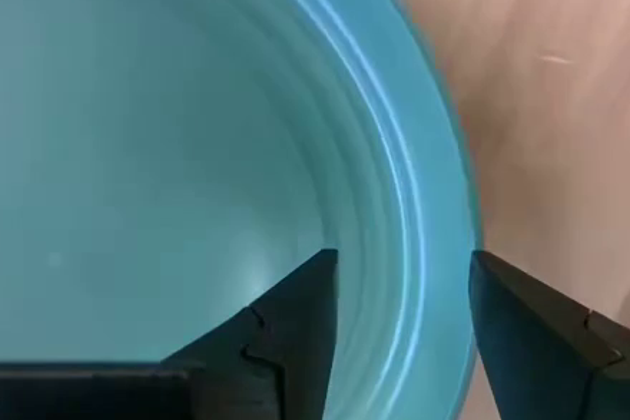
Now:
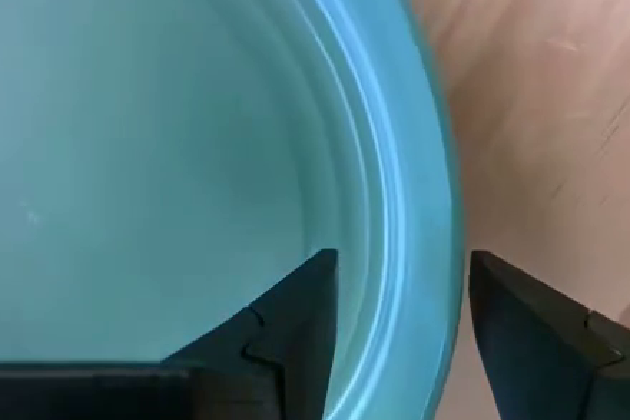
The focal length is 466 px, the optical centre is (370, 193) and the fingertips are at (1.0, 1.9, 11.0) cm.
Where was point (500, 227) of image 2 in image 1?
[509, 223]
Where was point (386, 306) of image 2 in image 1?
[411, 305]
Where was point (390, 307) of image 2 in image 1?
[415, 305]
